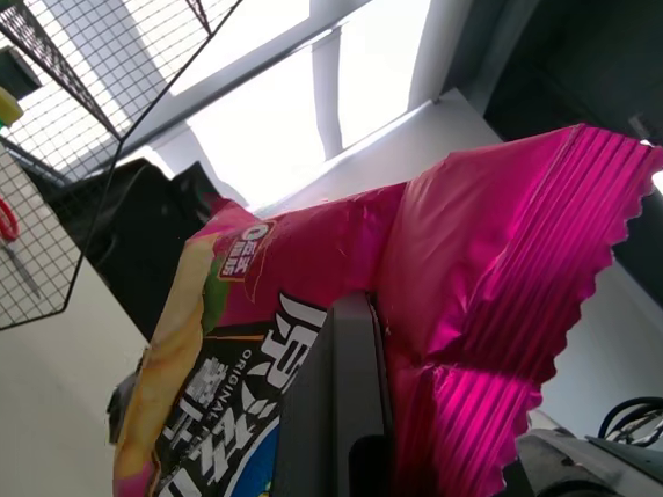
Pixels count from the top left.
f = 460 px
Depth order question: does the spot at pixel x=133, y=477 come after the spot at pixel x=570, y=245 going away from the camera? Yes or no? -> Yes.
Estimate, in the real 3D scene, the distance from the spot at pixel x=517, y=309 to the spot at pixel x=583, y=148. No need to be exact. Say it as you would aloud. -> Twenty-five millimetres.
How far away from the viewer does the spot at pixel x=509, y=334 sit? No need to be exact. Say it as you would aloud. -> Sixty-four millimetres.
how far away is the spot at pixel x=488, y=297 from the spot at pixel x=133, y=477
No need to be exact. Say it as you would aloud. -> One hundred fifty-eight millimetres.
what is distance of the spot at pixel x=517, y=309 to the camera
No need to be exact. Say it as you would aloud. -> Sixty-four millimetres.
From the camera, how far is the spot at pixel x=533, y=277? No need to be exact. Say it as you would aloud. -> Sixty-four millimetres.
